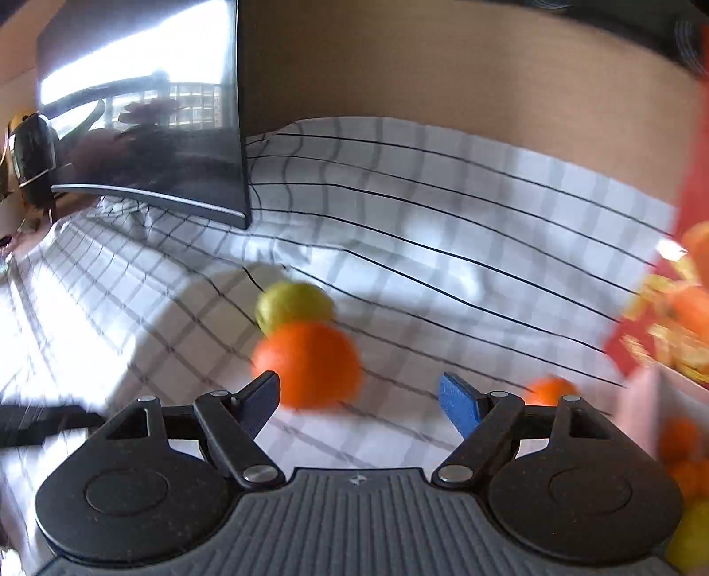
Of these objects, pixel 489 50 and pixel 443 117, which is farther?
pixel 443 117

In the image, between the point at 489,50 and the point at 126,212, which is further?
the point at 126,212

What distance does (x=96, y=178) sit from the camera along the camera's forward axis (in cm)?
37.7

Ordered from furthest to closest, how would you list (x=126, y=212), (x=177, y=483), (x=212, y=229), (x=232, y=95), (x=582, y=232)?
(x=126, y=212) → (x=212, y=229) → (x=582, y=232) → (x=232, y=95) → (x=177, y=483)

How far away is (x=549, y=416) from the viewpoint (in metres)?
0.08

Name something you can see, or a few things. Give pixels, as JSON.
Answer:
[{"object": "box", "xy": [642, 398]}]

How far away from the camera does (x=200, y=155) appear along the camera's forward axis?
253mm

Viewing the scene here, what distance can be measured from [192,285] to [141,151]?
7.14 inches

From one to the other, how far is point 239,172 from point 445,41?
21.7cm

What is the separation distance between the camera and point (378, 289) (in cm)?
30.3

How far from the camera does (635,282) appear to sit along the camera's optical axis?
0.827 feet

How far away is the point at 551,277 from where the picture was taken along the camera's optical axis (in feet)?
0.89

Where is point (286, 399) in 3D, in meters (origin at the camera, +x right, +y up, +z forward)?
(-0.047, -0.066, 0.206)

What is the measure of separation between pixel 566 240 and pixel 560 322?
3.24 inches

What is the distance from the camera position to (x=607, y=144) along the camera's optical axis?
20.5 centimetres

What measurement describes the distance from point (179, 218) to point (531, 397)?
485mm

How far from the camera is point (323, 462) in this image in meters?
0.21

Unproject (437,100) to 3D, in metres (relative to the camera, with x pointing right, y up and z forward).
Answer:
(0.075, 0.187, 0.264)
